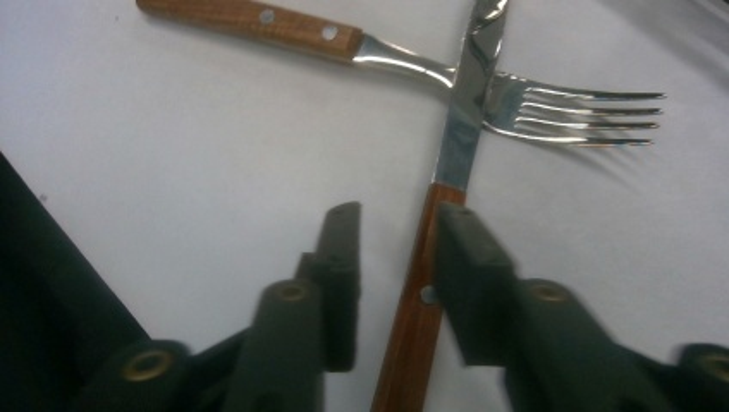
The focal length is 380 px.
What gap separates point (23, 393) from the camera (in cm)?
13.6

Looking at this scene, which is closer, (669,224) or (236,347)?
(236,347)

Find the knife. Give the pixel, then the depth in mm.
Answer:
(425,258), 110 mm

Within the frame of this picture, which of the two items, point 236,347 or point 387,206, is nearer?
point 236,347

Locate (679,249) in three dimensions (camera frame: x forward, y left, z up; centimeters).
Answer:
(12.7, -10.8, -1.5)

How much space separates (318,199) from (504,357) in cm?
8.8

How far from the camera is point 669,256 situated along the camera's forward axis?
127mm

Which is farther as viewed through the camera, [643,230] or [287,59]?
[287,59]

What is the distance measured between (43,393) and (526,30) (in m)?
0.23

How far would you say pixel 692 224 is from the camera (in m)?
0.13

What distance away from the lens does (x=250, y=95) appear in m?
0.15

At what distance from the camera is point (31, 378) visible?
0.14 metres

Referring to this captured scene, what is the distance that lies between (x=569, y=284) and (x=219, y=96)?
0.15m

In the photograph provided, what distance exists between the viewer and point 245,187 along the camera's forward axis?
145 millimetres

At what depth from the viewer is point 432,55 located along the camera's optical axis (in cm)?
14.9

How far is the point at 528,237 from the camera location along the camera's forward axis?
132 mm

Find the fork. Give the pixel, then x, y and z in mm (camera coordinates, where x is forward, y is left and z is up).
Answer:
(504,103), at (139, -52, 38)

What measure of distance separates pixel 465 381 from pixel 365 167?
0.272 feet

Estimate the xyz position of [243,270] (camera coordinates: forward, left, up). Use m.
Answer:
(0.139, 0.045, -0.024)
